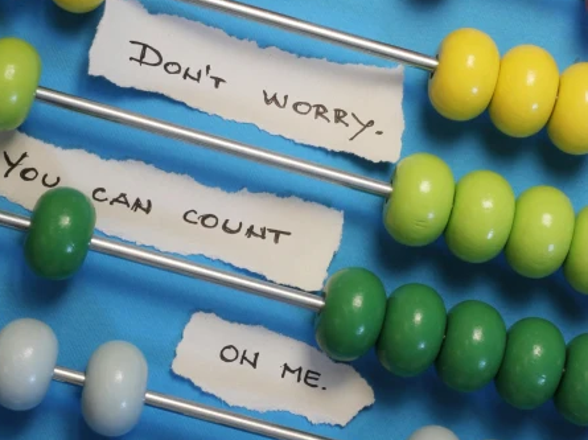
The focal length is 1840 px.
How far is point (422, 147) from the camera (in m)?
0.309
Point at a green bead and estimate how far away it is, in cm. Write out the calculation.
Pixel: (472, 346)
Endpoints: (460, 391), (482, 303)
Span in the image = √((482 − 460)² + (391 − 303)²) = 91 px
Real span ≈ 1.5 cm
Depth = focal length × real span / span in the image = 1840 × 1.5 / 91 = 30.3 cm
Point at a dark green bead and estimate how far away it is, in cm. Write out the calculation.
Pixel: (531, 364)
Endpoints: (519, 408), (542, 319)
Span in the image = √((542 − 519)² + (408 − 319)²) = 92 px
Real span ≈ 1.5 cm
Depth = focal length × real span / span in the image = 1840 × 1.5 / 92 = 30.0 cm
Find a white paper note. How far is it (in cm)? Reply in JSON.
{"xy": [168, 208], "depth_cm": 30.6}
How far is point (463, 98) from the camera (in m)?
0.296
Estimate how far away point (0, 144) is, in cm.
30.4
